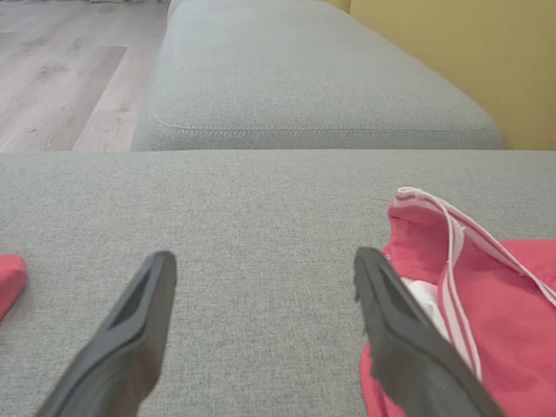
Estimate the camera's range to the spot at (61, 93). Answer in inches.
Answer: About 65.3 in
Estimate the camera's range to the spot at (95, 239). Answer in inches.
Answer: About 12.3 in
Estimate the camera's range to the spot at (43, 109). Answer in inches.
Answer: About 59.8 in
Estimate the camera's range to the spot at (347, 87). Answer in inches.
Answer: About 28.0 in
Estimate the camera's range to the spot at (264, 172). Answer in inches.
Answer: About 16.5 in
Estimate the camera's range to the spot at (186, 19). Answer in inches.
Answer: About 44.4 in
